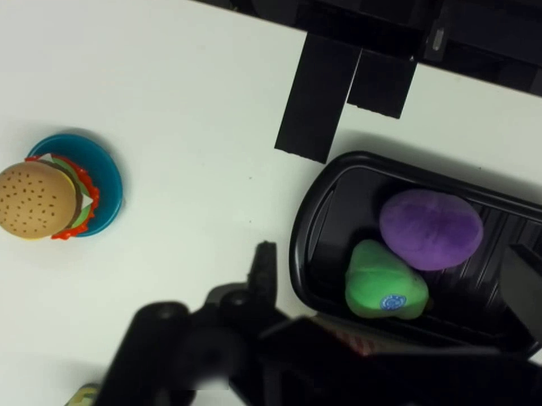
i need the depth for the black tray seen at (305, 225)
The black tray seen at (305, 225) sits about 37.3 centimeters away.

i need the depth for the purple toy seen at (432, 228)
The purple toy seen at (432, 228) sits about 31.7 centimeters away.

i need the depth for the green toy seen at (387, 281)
The green toy seen at (387, 281) sits about 33.0 centimeters away.

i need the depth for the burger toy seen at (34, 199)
The burger toy seen at (34, 199) sits about 36.7 centimeters away.

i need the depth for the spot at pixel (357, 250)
The spot at pixel (357, 250) sits about 36.5 centimeters away.

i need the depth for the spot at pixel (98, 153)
The spot at pixel (98, 153) sits about 41.0 centimeters away.

